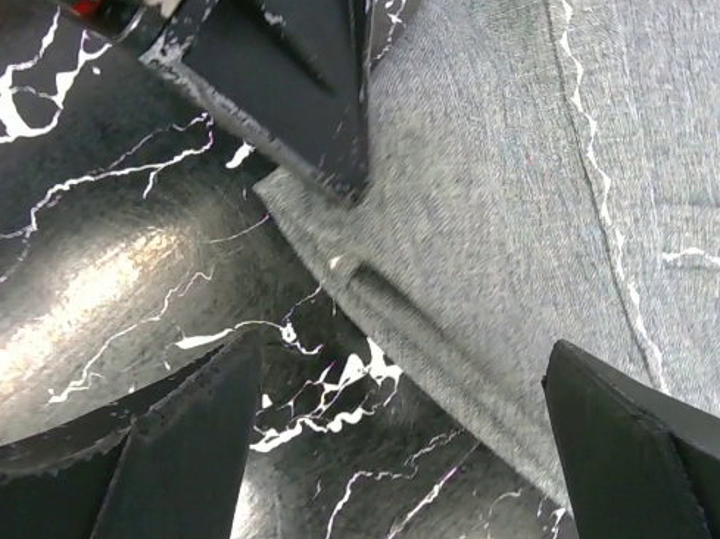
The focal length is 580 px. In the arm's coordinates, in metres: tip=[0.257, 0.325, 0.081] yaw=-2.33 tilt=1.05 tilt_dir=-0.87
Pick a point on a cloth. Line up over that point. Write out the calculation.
Cloth: at (582, 227)
Going straight down, the gripper lands at: (365, 360)
Error right in the picture ~ 0.086 m
Error up in the picture ~ 0.051 m
Picture right, in the arm's axes = (cos(yaw), sin(yaw)) = (cos(-2.33), sin(-2.33)) = (-0.688, -0.725)
Picture up, in the arm's axes = (-sin(yaw), cos(yaw)) = (0.725, -0.688)
Move = error right * picture right + error up * picture up = 0.086 * (-0.688, -0.725) + 0.051 * (0.725, -0.688) = (-0.022, -0.097) m
Goal = tip + move = (0.257, 0.325) + (-0.022, -0.097) = (0.235, 0.228) m
Distance to move = sqrt((-0.022)**2 + (-0.097)**2) = 0.099 m
Lined up before moving (within 0.02 m)? 0.099 >= 0.02, so no
